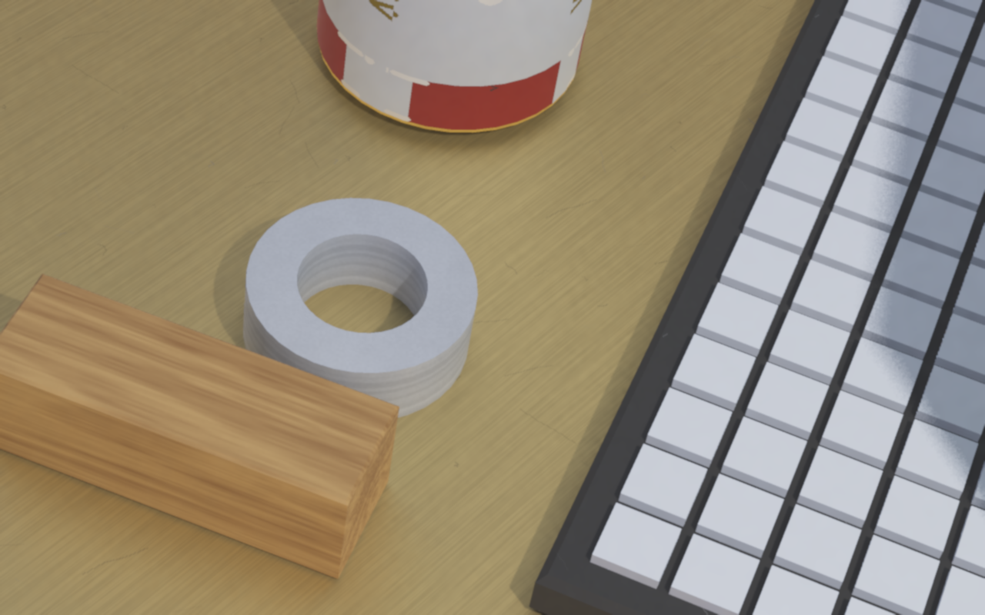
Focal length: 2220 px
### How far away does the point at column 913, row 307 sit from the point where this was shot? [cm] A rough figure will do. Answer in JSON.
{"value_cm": 56}

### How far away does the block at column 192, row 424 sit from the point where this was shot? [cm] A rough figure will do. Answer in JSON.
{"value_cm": 49}

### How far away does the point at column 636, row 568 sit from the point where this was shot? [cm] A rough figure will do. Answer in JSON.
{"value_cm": 50}

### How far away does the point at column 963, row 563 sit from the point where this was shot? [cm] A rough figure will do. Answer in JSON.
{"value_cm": 51}

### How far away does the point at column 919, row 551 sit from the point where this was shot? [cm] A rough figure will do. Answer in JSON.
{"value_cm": 51}

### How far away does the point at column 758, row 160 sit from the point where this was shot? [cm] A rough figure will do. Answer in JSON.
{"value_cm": 59}

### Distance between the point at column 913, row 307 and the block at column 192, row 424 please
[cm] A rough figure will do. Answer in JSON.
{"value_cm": 19}

